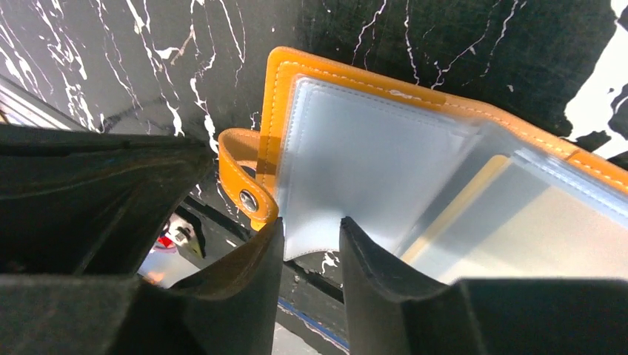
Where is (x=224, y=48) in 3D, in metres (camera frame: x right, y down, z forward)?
(-0.043, -0.064, 0.153)

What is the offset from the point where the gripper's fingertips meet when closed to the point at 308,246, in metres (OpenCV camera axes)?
(-0.001, 0.014, 0.012)

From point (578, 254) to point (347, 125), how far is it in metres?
0.092

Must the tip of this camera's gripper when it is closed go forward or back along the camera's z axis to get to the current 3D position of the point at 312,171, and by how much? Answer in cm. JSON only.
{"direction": "back", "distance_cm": 2.4}

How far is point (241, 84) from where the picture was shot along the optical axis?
162mm

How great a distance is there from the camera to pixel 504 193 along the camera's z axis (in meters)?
0.111

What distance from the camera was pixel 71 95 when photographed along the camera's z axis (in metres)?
0.293

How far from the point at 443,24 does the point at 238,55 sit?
9.4 cm

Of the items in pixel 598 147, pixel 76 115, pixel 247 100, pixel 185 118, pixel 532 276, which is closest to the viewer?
pixel 598 147

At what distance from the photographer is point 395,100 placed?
0.101 meters

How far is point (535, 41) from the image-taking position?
0.290 ft

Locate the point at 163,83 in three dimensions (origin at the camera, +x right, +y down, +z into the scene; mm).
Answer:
(-95, -61, 200)

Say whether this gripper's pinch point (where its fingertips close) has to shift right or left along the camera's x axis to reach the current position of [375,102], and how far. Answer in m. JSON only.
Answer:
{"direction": "right", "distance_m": 0.021}

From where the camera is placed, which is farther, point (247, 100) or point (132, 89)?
point (132, 89)

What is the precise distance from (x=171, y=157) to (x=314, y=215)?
0.064m

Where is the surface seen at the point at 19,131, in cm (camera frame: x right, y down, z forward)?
(-9.5, -1.6, 10.2)

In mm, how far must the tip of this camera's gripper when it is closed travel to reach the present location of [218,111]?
88

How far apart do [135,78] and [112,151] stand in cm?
12.4

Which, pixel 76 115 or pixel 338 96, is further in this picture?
pixel 76 115

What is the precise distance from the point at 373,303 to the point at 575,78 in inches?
3.30

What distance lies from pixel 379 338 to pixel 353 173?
0.228 ft

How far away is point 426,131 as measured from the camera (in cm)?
10.4

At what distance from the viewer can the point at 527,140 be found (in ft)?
0.327

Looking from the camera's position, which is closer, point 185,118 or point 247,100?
point 247,100

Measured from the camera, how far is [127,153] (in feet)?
0.387

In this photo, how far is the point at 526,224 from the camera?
0.374ft

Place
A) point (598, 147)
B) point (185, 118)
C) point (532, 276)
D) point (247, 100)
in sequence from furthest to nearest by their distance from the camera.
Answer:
point (185, 118) > point (247, 100) > point (532, 276) > point (598, 147)
